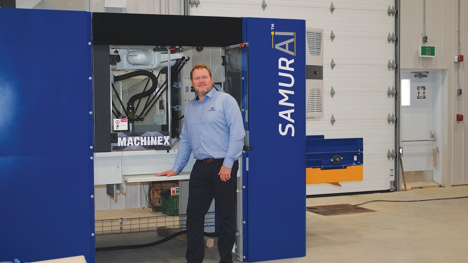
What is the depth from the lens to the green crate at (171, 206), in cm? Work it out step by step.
Opposite edges: (169, 194), (169, 215)
True span across the line of sight ≈ 27.3 cm
Apparent span = 215 - 194 = 21 px
Focal length ≈ 480 px
Distance = focal length * true span / apparent span = 480 * 27.3 / 21 = 624.0 cm
